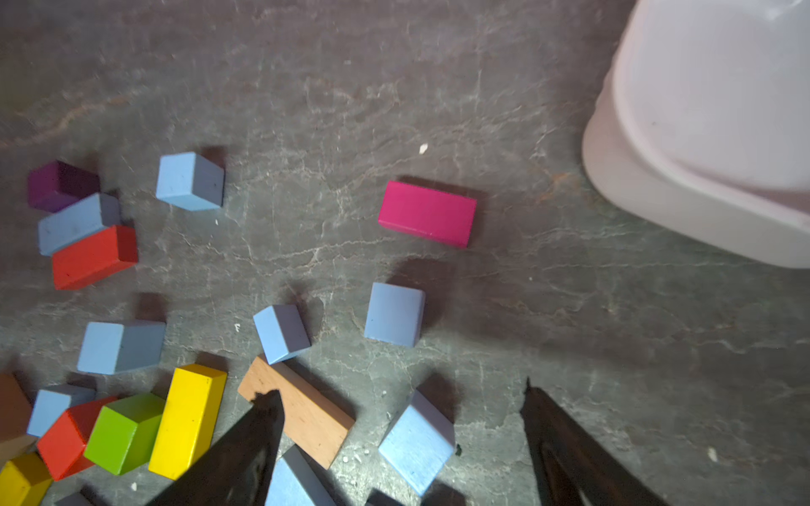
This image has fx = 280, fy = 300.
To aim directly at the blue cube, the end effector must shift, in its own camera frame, down.
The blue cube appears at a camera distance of 15 cm.
